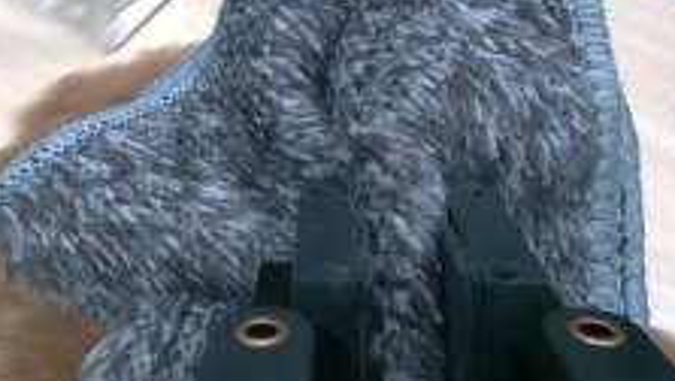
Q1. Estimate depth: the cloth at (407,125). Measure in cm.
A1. ~10.8 centimetres

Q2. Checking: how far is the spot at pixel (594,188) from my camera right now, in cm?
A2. ~11.9 centimetres

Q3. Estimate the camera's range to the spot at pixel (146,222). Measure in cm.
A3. ~10.9 centimetres

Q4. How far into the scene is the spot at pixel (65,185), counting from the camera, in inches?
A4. ~4.5 inches

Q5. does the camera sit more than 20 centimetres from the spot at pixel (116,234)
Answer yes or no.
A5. no

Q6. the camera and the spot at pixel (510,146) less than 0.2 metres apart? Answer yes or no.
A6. yes

